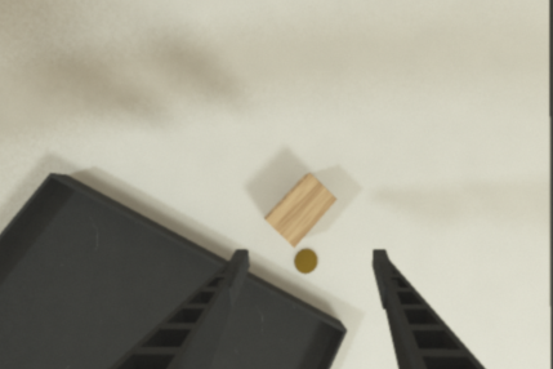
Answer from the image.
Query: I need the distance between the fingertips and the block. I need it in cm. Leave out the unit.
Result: 8.8
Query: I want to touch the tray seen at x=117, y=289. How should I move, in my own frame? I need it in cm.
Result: left 15.9, down 6.8, forward 5.4
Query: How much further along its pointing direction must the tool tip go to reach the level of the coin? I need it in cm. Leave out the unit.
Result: 9.6
